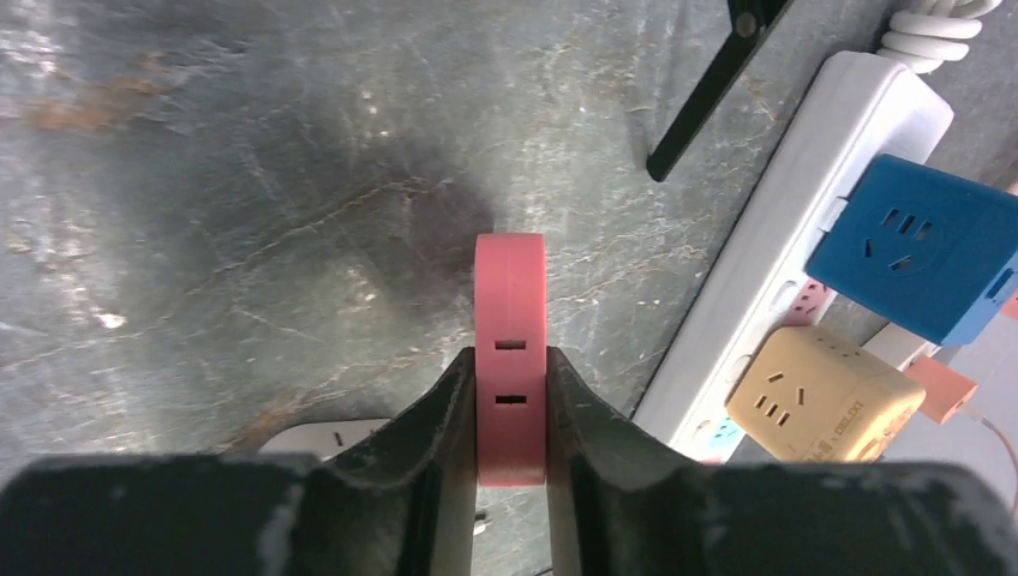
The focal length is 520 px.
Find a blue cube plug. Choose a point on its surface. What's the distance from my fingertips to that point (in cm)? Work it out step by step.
Where the fingertips would meet: at (510, 354), depth ≈ 14.9 cm
Blue cube plug: at (917, 257), depth ≈ 20.2 cm
Forward = object depth - fingertip depth = 20.2 - 14.9 = 5.3 cm
Right of the fingertips ≈ 16.0 cm
Down from the fingertips ≈ -3.1 cm
Distance = √(forward² + right² + down²) = √(5.3² + 16.0² + (-3.1)²) = 17.1 cm
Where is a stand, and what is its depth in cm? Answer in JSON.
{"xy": [710, 90], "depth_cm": 15.5}
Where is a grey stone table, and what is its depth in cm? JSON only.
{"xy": [240, 180], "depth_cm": 12.4}
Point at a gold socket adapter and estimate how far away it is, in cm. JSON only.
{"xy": [821, 397], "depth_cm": 22.9}
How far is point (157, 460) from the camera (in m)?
0.034
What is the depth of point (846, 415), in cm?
22.1
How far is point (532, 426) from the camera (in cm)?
12.0
